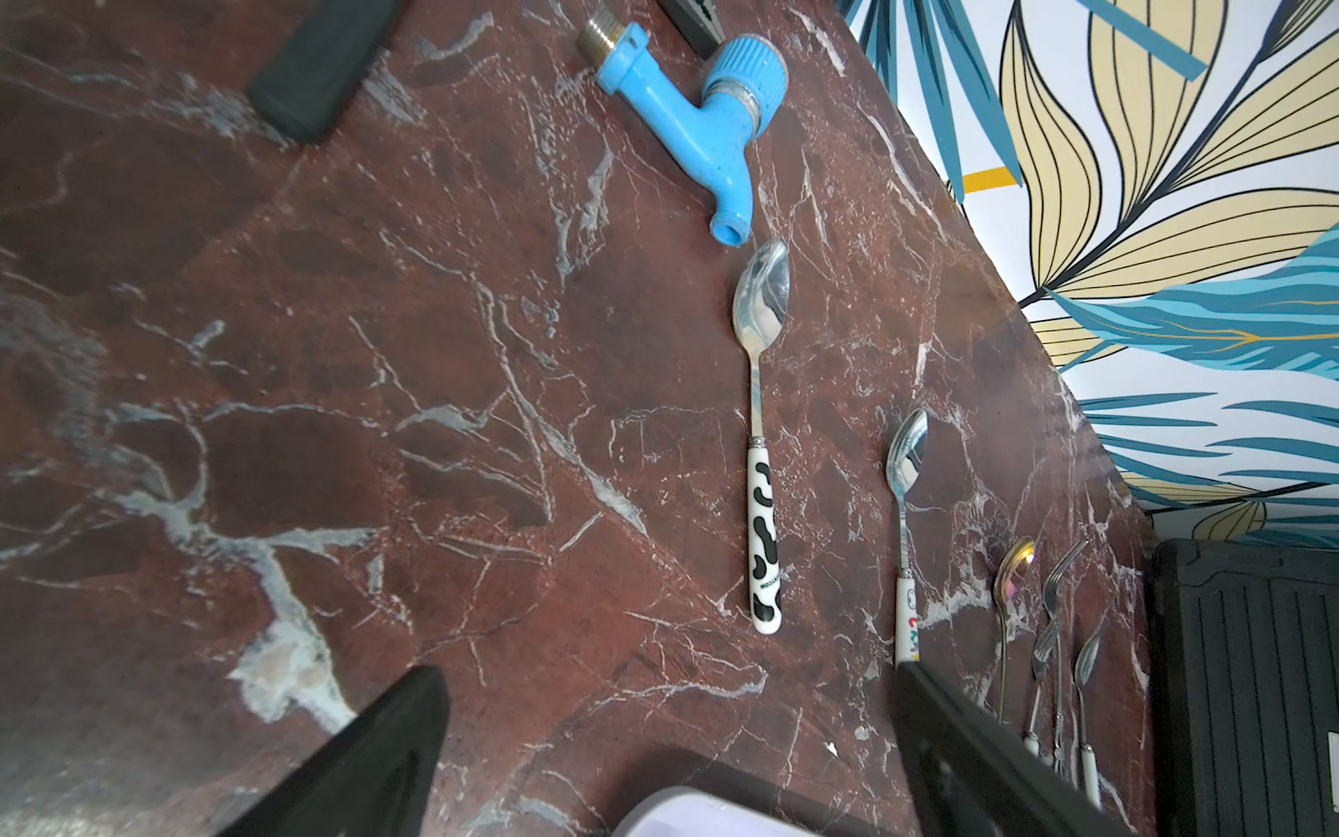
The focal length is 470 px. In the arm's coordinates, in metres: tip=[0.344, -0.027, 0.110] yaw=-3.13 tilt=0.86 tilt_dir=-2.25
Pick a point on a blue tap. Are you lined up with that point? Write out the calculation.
Blue tap: at (704, 134)
Spot straight below the gripper: (514, 600)
Error right in the picture ≈ 0.070 m
Error up in the picture ≈ 0.190 m
Picture right, in the arm's axes = (cos(yaw), sin(yaw)) = (cos(-3.13), sin(-3.13)) = (-1.000, -0.012)
Picture up, in the arm's axes = (-sin(yaw), cos(yaw)) = (0.012, -1.000)
Move = error right × picture right + error up × picture up = 0.070 × (-1.000, -0.012) + 0.190 × (0.012, -1.000) = (-0.068, -0.191) m
Target = tip + move = (0.344, -0.027) + (-0.068, -0.191) = (0.276, -0.218) m
Distance to move = √((-0.068)² + (-0.191)²) = 0.203 m
Lined up (within 0.02 m)? 0.203 ≥ 0.02, so no
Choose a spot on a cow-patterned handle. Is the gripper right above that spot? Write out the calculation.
Cow-patterned handle: at (764, 568)
Spot straight below the gripper: (514, 600)
Error right in the picture ≈ 0.112 m
Error up in the picture ≈ 0.004 m
Picture right, in the arm's axes = (cos(yaw), sin(yaw)) = (cos(-3.13), sin(-3.13)) = (-1.000, -0.012)
Picture up, in the arm's axes = (-sin(yaw), cos(yaw)) = (0.012, -1.000)
Move = error right × picture right + error up × picture up = 0.112 × (-1.000, -0.012) + 0.004 × (0.012, -1.000) = (-0.112, -0.005) m
Target = tip + move = (0.344, -0.027) + (-0.112, -0.005) = (0.232, -0.032) m
Distance to move = √((-0.112)² + (-0.005)²) = 0.112 m
Lined up (within 0.02 m)? 0.112 ≥ 0.02, so no
